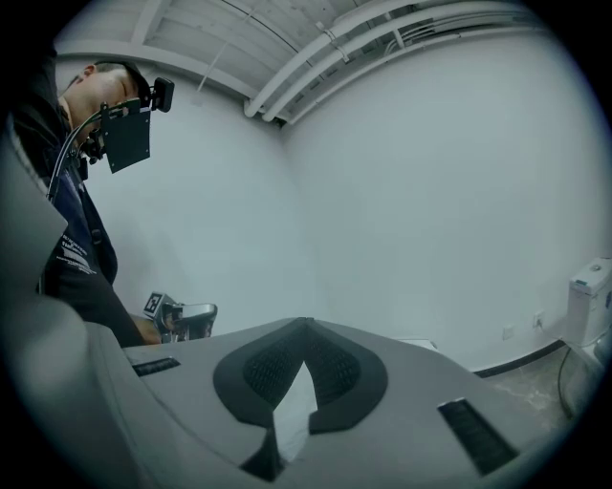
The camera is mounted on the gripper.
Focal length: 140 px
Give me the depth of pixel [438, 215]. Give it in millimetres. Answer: 834
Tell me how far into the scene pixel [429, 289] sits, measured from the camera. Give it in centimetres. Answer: 86
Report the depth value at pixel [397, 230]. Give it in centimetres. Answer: 103
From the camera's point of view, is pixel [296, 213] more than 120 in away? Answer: no
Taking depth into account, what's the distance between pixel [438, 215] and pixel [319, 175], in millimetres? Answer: 1178
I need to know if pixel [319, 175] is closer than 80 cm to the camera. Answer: no
